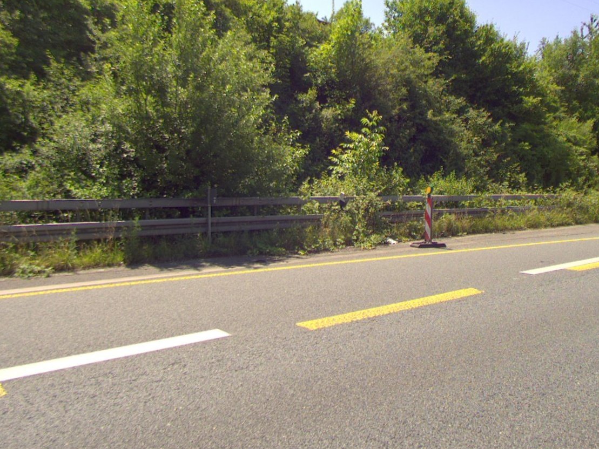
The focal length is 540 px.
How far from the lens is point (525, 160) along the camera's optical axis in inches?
1019

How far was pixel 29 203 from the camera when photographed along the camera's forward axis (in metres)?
9.85

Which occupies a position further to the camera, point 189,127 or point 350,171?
point 350,171

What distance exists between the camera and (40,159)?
11815mm

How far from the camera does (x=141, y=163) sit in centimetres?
1163

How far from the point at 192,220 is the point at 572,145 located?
22.7m

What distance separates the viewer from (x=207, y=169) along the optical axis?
13.9m

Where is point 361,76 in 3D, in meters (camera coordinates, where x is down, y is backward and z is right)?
(-5.46, -20.07, 2.38)

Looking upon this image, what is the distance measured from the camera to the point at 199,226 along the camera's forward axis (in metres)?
11.4

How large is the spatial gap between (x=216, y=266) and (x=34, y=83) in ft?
22.8

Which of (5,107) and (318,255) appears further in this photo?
(5,107)

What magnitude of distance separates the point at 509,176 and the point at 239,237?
16133 millimetres

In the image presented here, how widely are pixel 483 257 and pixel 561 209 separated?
38.7 ft

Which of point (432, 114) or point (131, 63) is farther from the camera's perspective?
point (432, 114)

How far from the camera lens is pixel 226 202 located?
481 inches

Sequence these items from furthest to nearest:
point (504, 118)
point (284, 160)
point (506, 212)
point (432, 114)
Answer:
point (504, 118)
point (432, 114)
point (506, 212)
point (284, 160)

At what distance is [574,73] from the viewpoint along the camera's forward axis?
38756mm

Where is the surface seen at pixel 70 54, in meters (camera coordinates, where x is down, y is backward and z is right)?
(-4.98, -16.42, -6.95)

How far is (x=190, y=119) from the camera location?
469 inches

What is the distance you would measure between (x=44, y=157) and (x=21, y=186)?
166 cm

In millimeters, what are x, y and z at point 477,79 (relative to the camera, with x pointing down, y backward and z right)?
(-7345, -27314, 9368)

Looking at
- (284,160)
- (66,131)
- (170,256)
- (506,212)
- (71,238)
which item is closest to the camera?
(71,238)

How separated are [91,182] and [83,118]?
168cm
